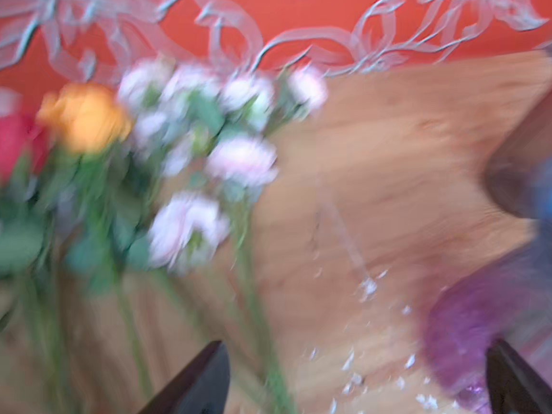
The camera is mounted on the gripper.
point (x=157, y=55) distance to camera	52.1 cm
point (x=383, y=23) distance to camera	51.7 cm
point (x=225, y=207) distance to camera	42.1 cm
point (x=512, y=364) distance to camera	7.3 cm
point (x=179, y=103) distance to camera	44.0 cm
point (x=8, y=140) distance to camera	32.0 cm
